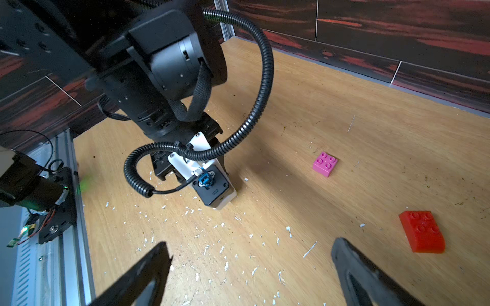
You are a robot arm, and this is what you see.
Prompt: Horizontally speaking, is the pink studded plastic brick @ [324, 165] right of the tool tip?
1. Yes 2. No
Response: 1.

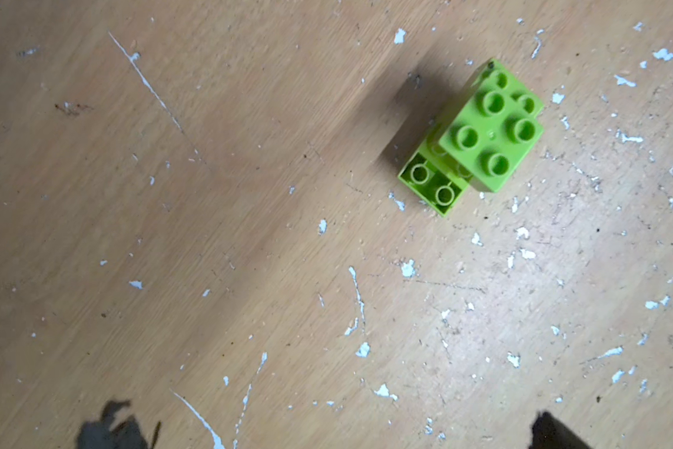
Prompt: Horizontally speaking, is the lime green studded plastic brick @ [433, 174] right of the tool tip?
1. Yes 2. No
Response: 1.

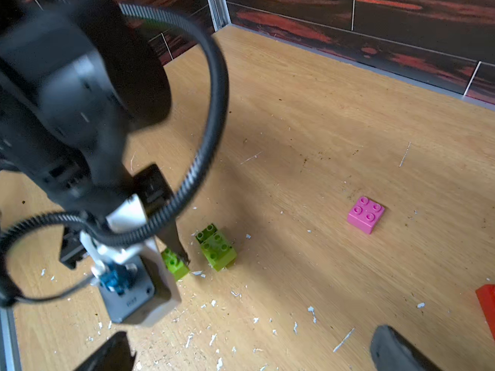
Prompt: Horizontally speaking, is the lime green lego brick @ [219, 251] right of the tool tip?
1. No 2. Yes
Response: 1.

